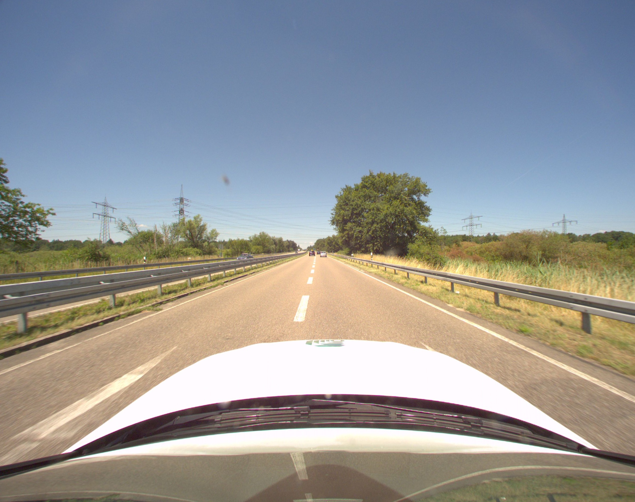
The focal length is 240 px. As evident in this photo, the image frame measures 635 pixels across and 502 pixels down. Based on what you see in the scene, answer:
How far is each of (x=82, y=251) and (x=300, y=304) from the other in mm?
33754

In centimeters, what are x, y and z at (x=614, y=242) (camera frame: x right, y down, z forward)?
(4581, -109, 3721)

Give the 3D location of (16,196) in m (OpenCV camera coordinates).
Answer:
(-22.99, -3.92, 17.86)

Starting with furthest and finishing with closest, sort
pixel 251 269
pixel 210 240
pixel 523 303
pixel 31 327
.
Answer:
pixel 210 240 → pixel 251 269 → pixel 523 303 → pixel 31 327

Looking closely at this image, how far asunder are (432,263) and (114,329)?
1833 cm

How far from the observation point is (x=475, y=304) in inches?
245

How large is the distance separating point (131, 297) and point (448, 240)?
53.5 metres

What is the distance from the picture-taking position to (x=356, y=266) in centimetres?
2309

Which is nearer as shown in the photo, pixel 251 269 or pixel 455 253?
pixel 251 269

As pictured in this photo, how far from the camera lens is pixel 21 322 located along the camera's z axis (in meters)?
5.11

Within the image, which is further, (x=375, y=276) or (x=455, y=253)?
(x=455, y=253)

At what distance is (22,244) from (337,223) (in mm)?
39116

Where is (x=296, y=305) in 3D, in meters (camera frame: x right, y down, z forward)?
(-0.73, 1.56, 6.79)

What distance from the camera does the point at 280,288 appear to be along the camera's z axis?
32.6ft

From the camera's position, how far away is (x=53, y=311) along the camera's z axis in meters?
6.56

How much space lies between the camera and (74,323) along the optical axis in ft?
16.0

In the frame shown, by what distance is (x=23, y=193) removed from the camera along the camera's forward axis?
59.8 feet

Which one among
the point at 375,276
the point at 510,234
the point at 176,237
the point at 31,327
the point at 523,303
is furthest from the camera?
the point at 176,237

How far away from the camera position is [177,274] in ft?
30.2

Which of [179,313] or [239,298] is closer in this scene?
[179,313]

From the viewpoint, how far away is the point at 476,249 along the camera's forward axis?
163 feet

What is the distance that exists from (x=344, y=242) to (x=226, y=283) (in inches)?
1392

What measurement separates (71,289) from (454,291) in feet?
34.5
